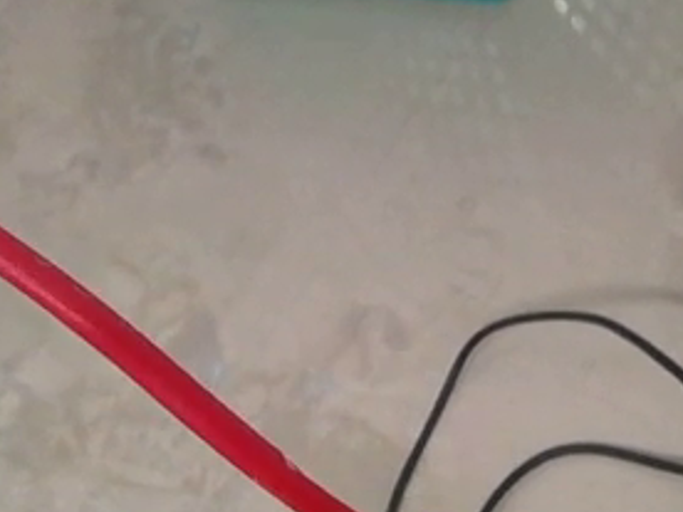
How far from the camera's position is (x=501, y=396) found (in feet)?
1.081

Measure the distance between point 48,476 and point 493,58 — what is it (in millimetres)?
255

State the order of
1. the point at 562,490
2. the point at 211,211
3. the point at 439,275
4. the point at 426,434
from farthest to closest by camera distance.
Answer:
the point at 211,211, the point at 439,275, the point at 426,434, the point at 562,490

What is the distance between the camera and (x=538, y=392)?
0.323 metres

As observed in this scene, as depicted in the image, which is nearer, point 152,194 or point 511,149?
point 511,149

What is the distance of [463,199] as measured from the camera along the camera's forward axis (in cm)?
36.8

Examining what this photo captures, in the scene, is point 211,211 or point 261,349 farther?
point 211,211

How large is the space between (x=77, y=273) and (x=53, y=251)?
0.081ft

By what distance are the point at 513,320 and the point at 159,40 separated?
0.259 metres

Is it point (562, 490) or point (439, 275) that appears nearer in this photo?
point (562, 490)

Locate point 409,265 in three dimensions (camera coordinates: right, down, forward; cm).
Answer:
(2.6, 0.4, 36.9)

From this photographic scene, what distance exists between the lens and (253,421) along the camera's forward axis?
0.379 m

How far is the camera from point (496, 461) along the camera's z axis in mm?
322

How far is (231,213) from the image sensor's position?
0.428 meters

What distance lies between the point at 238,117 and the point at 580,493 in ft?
0.768

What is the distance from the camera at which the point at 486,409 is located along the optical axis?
331 mm

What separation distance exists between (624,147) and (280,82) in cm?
16.9

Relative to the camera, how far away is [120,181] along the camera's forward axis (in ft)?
1.554

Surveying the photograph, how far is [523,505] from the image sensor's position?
31.1 cm

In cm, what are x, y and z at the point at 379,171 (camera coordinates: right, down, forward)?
(1.6, -3.4, 39.4)

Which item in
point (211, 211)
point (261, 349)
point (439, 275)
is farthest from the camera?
point (211, 211)

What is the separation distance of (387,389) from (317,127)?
0.126m

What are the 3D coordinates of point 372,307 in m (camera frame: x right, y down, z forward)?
(0.012, 0.020, 0.371)
